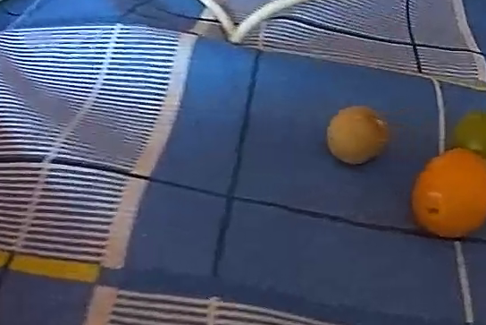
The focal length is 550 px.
[request] Which side of the tan-brown kiwi-like fruit seen at (356, 135) needs a block so the larger orange seen at (456, 192) can't slide sideways into it, left or right, from the camera's view?
[reply] Right
[request] Two claims: the tan-brown kiwi-like fruit seen at (356, 135) is to the left of the larger orange seen at (456, 192), or the tan-brown kiwi-like fruit seen at (356, 135) is to the right of the larger orange seen at (456, 192), from the camera's view. Which direction appears in the true claim: left or right?
[reply] Left
